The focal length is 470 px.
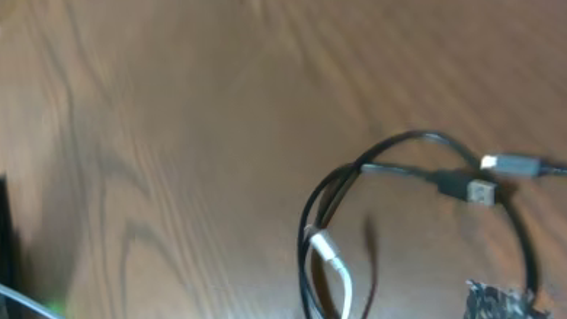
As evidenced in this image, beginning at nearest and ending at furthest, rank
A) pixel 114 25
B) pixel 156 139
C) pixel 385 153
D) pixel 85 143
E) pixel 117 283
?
pixel 385 153
pixel 117 283
pixel 156 139
pixel 85 143
pixel 114 25

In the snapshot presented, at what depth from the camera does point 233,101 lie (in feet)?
1.37

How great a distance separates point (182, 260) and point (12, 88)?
1.564ft

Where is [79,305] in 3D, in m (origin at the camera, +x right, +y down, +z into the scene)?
(-0.195, 0.139, 0.426)

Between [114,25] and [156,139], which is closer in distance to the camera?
[156,139]

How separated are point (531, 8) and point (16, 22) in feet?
2.49

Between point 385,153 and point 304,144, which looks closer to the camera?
point 385,153

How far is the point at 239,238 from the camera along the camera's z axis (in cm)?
36.0

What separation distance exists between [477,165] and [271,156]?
147 millimetres

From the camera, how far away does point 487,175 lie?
0.29 meters

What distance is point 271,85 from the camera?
400mm

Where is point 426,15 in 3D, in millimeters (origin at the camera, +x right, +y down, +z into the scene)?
(99, -101, 349)

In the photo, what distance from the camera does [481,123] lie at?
302 millimetres

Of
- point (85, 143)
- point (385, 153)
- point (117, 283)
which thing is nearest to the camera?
point (385, 153)

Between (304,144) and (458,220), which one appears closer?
(458,220)

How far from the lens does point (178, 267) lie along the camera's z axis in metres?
0.38

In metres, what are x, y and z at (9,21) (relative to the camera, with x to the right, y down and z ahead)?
(-0.476, -0.241, 0.770)

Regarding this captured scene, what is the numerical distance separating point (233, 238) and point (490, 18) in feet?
0.76

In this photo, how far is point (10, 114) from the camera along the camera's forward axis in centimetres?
64.3

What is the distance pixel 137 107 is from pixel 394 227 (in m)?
0.31

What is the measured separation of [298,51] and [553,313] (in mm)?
253

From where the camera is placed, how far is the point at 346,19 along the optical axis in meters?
0.38

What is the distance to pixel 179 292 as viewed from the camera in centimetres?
37.1
